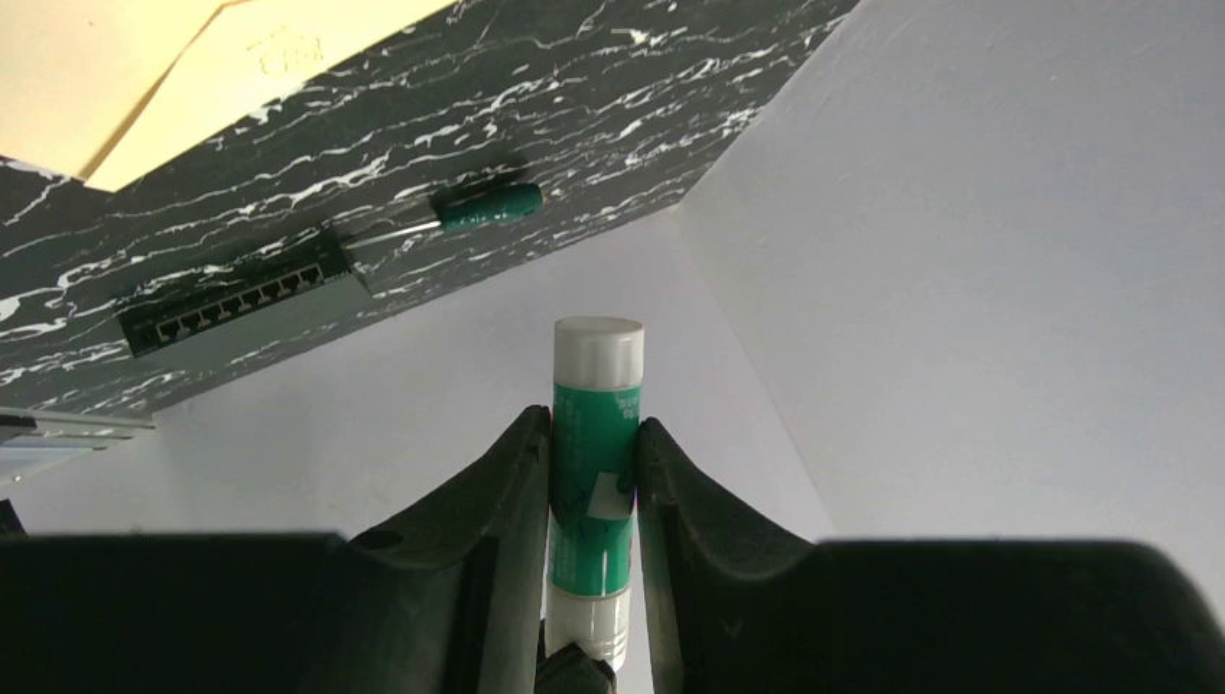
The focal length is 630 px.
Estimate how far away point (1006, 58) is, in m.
0.416
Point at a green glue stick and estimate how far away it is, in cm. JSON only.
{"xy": [597, 343], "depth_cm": 12.7}
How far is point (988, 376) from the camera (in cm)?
54.7
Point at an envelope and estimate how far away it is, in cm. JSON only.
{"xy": [133, 75], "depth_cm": 22.5}
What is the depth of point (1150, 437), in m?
0.447
